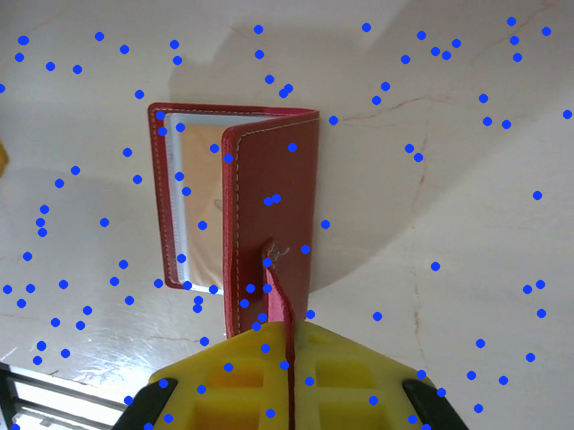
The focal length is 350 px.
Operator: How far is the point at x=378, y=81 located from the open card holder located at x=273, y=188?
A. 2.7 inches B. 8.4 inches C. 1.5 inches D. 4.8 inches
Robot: A.
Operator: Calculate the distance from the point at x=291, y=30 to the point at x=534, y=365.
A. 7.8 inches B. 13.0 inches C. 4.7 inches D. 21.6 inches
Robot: A.
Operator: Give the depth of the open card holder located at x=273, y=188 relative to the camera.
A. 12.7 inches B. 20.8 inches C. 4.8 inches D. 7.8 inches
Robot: C.
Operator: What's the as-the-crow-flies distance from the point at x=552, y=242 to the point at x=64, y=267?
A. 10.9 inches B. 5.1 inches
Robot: A.
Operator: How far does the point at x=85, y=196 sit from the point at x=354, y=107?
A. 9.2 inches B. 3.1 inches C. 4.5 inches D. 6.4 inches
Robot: D.
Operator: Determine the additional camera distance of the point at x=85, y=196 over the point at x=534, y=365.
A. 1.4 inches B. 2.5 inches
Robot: A.
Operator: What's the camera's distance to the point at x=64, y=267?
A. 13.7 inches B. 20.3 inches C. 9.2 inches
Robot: C.
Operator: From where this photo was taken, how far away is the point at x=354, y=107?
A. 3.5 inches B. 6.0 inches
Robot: B.
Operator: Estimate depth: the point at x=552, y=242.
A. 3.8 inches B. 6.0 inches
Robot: B.
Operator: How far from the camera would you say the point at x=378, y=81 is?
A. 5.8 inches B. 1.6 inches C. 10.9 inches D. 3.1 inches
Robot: A.
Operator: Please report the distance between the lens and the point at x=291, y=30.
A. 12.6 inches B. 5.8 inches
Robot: B.
